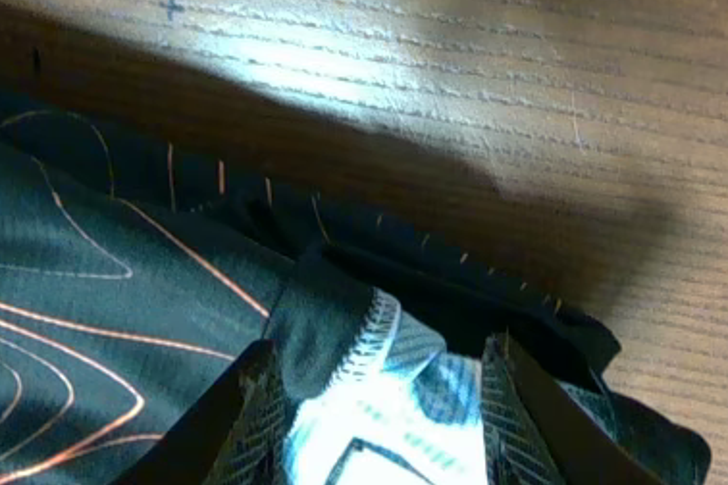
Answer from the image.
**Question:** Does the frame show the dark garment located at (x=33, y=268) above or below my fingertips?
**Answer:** above

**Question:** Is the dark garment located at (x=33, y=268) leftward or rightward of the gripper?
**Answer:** left

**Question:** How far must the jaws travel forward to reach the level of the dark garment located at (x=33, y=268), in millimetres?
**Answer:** 37

